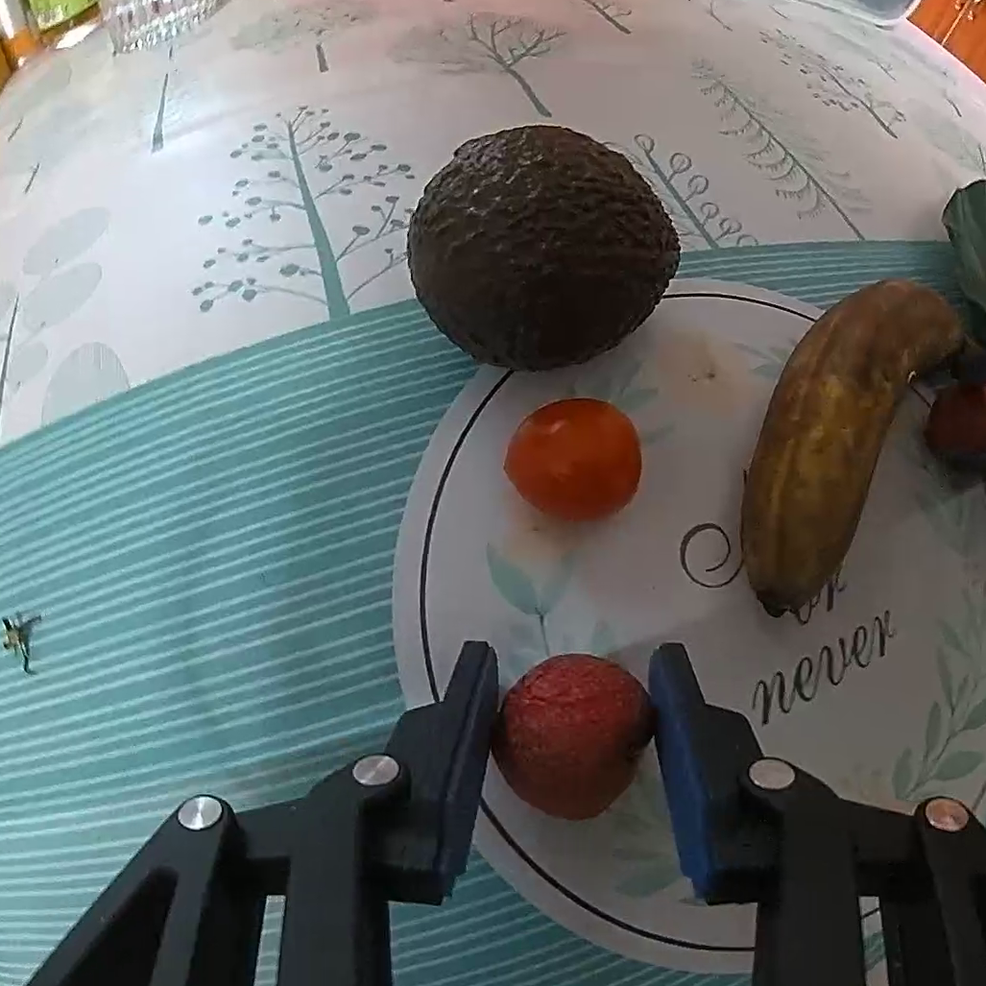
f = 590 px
(1) Toward the dark avocado in the image: is the browned banana moved up or down?
Solution: Up.
(2) With the orange cherry tomato near x=572, y=457 as reference, answer right or left: where is the browned banana in the image?
Solution: Right.
(3) The orange cherry tomato near x=572, y=457 remains still. In the picture, must the dark avocado travel down or up to get to it?
Solution: Down.
(4) From the red lychee near x=568, y=734 to the browned banana near x=832, y=440: what is the 3D move in camera-relative left/right, up/down and forward/back? (in cm)
Solution: 6.3cm to the right, 5.7cm up and 3.1cm forward.
(5) Assess: is the orange cherry tomato near x=572, y=457 narrow enough for a finger spread of 4.7cm? (yes/no)
Solution: Yes.
(6) Imagine someone sliding the browned banana over to the dark avocado. Right or left, in the image?
Solution: Left.
